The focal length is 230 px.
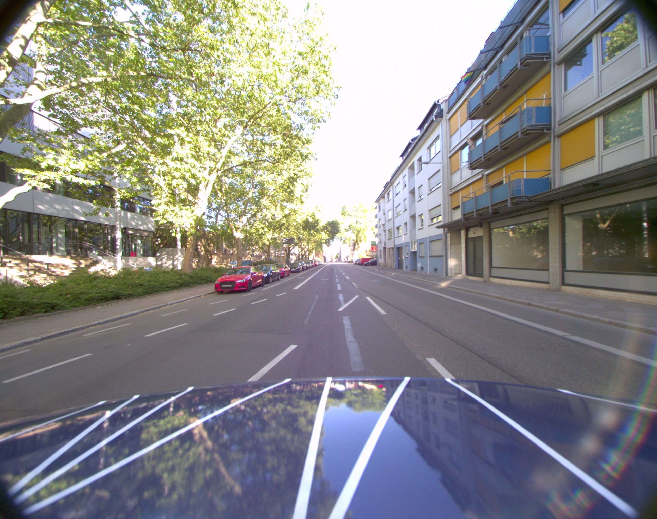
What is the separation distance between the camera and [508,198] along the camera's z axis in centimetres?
943

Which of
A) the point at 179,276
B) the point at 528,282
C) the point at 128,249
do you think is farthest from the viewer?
the point at 128,249

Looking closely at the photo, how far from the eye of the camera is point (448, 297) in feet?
32.3

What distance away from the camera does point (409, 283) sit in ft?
51.0

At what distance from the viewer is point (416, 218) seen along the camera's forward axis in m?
23.7

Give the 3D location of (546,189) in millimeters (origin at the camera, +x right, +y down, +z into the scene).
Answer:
(8461, -2827, 9021)

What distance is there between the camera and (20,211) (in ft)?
52.1

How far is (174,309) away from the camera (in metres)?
9.10

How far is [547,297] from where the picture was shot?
28.7 feet

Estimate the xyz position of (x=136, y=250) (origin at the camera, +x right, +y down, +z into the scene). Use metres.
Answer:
(-21.83, -1.30, 26.10)

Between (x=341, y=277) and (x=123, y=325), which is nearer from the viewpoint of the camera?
(x=123, y=325)

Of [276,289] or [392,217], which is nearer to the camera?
[276,289]

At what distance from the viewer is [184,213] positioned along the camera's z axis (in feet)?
43.1

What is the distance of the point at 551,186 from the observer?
909cm

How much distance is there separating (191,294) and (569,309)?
15.7 m

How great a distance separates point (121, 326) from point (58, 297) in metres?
3.37

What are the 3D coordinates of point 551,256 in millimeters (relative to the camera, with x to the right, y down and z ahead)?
(8783, -236, 9149)

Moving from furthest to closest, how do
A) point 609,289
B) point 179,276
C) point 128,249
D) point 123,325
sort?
point 128,249 → point 179,276 → point 609,289 → point 123,325

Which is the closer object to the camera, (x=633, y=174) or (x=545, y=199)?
(x=633, y=174)

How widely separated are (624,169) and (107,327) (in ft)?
52.7

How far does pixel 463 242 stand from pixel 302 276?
15.6 meters

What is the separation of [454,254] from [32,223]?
30750mm

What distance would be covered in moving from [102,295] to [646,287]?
17787 mm
